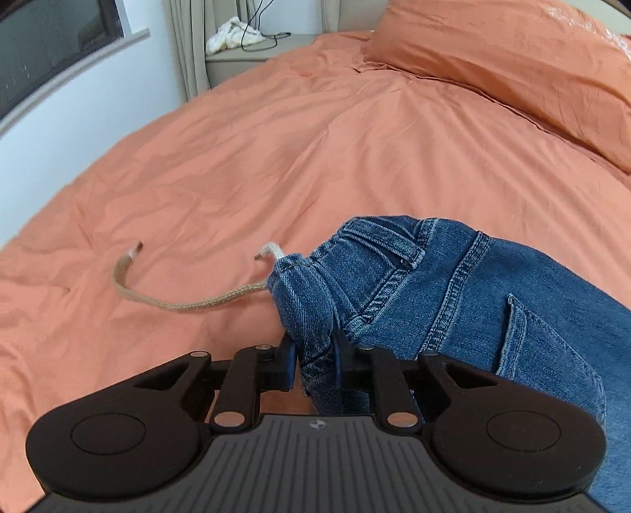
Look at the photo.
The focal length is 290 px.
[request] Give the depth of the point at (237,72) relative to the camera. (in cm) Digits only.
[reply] 86
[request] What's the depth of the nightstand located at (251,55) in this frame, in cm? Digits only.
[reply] 81
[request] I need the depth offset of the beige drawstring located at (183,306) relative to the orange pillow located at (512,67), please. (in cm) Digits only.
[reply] -15
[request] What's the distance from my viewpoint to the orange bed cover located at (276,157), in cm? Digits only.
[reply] 31
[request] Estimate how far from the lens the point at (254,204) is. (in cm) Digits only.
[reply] 27
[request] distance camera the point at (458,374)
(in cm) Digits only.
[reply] 8
